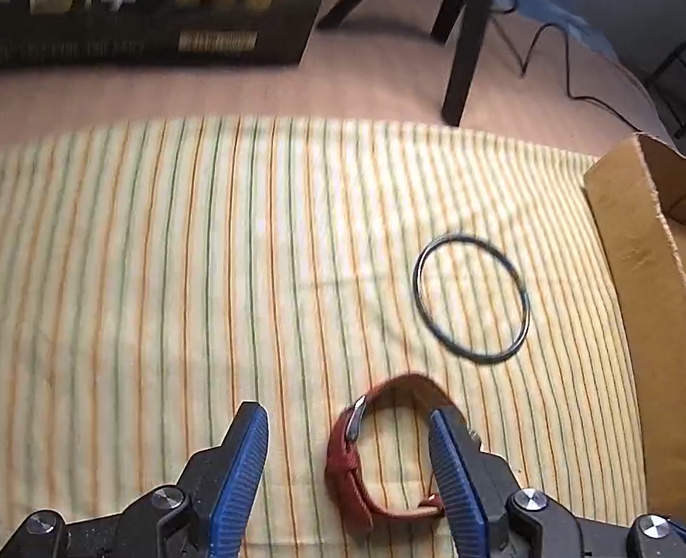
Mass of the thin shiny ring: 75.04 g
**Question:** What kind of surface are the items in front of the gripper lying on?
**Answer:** A striped cloth

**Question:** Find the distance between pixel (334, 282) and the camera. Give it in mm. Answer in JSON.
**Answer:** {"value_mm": 195}

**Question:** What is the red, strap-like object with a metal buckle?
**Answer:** It appears to be a wristwatch with a red strap.

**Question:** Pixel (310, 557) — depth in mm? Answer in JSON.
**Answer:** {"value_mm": 140}

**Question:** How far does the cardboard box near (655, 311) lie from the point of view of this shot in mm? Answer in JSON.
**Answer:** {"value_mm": 212}

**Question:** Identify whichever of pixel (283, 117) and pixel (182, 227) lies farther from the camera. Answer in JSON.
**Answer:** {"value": "pixel (283, 117)"}

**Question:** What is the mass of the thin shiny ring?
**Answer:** 75.04 g

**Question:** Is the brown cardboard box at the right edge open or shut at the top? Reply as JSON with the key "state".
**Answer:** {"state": "open"}

